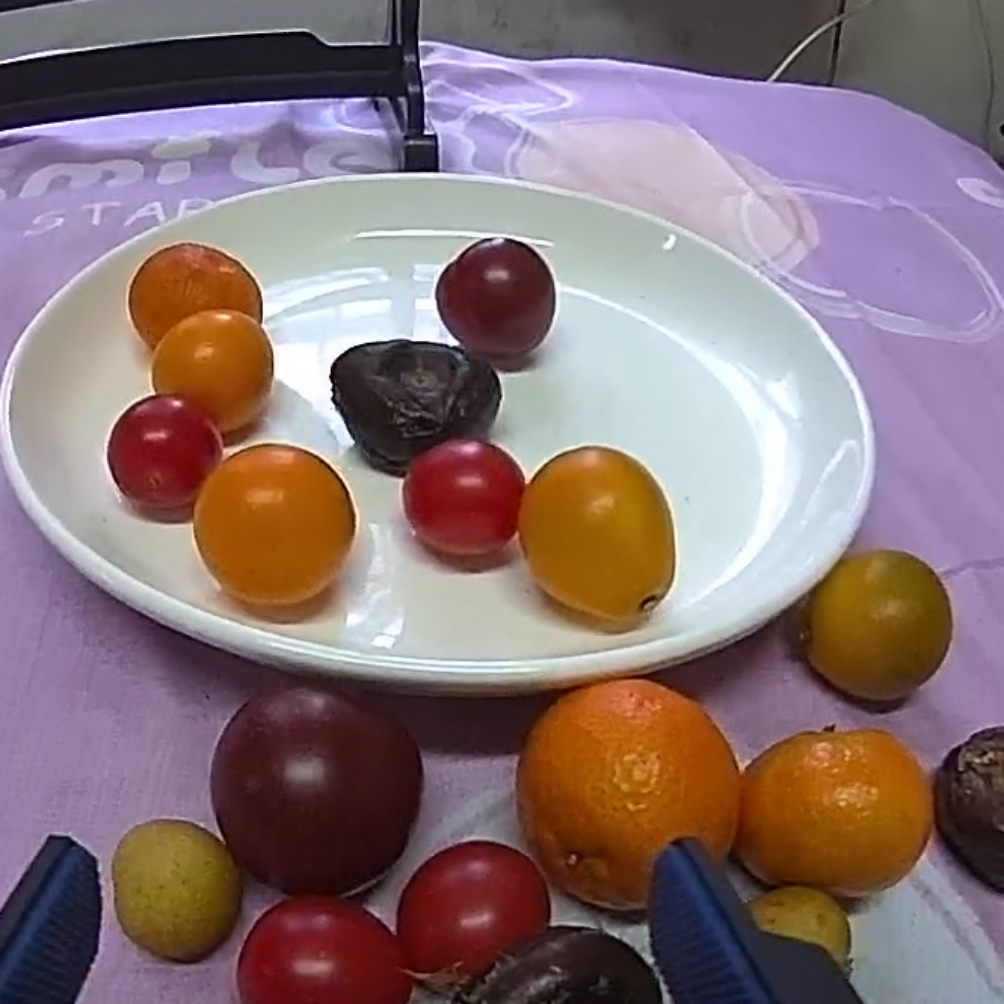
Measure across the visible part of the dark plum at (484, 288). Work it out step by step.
True span ≈ 3.9 cm
Edges: (450, 262), (547, 336)
Span in pixels = √((547 − 450)² + (336 − 262)²) = 122 px
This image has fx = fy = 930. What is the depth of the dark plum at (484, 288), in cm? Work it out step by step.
Distance from the camera = focal length × true span / span in pixels = 930 × 3.9 / 122 = 29.7 cm
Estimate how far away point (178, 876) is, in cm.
16.2
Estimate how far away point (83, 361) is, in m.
0.276
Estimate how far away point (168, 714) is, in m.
0.210
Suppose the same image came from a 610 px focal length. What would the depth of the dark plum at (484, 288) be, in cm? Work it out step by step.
Distance from the camera = focal length × true span / span in pixels = 610 × 3.9 / 122 = 19.5 cm
